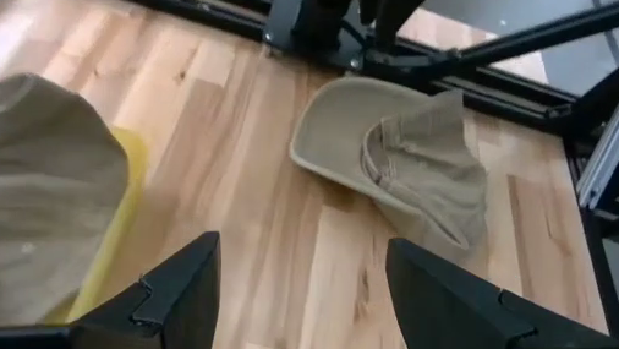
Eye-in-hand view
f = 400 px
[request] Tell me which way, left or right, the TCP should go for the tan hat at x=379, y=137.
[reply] Confirmed: right.
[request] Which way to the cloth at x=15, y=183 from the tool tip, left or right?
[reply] Going by the photo, left.
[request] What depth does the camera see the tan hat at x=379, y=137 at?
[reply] The camera is 45.2 centimetres from the tan hat at x=379, y=137.
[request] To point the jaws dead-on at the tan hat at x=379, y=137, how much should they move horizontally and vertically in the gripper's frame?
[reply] The in-plane displacement from the gripper axis to the tan hat at x=379, y=137 amounts to 9.9 centimetres right and 4.4 centimetres down.
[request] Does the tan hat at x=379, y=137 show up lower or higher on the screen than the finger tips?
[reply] In the picture, the tan hat at x=379, y=137 appears higher than the finger tips.
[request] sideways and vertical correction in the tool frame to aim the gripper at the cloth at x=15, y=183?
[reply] Aligning the claw with the cloth at x=15, y=183 in the tool frame takes 22.1 centimetres left and 4.5 centimetres down.
